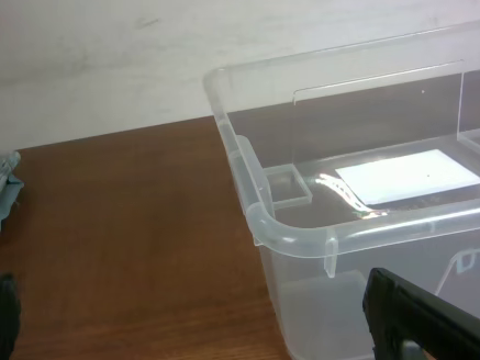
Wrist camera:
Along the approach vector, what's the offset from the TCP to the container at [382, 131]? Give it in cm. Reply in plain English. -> The approach depth from the fingertips to the container at [382, 131] is about 34 centimeters.
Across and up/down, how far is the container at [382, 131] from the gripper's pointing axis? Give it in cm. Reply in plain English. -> The alignment correction needed for the container at [382, 131] in the gripper's frame is 23 centimeters to the right and 8 centimeters down.
